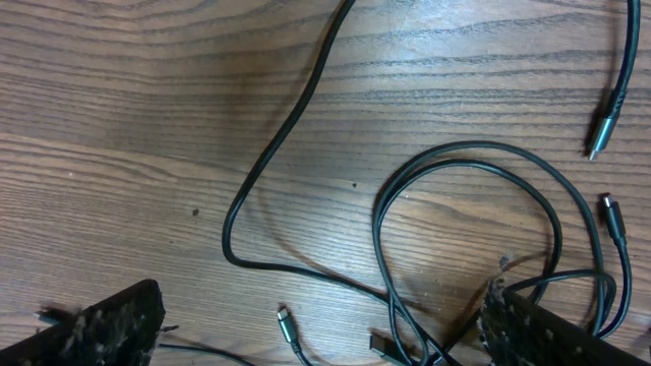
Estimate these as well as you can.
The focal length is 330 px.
Estimate how far from the lens the point at column 389, row 351 is. Reply in plain English. Roughly 27.3 cm from the viewpoint.
Given the point at column 199, row 260 and the point at column 524, row 32, return the one closer to the camera. Reply in plain English. The point at column 524, row 32 is closer.
how far apart the point at column 524, row 32 and the point at column 199, row 260
Reply in plain English. Around 26.2 cm.
